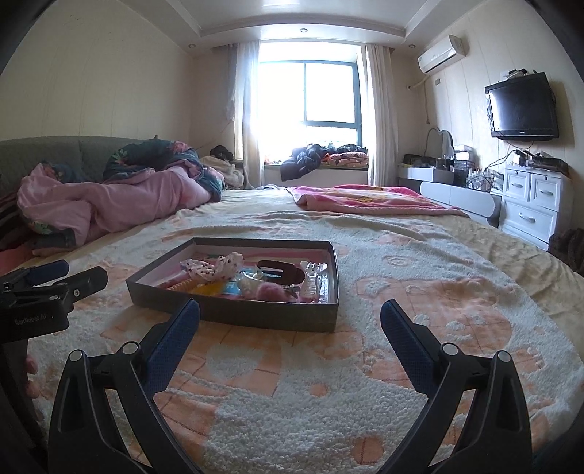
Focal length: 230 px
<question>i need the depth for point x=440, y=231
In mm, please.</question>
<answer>583 mm</answer>
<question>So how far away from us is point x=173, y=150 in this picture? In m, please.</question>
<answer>1.295 m</answer>
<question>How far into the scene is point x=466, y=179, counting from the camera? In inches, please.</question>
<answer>64.9 in</answer>
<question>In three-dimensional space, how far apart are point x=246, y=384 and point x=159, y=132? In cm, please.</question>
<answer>277.3 cm</answer>
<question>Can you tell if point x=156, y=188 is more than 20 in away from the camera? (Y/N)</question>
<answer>Y</answer>
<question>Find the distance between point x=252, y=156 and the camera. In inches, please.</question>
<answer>105.1 in</answer>
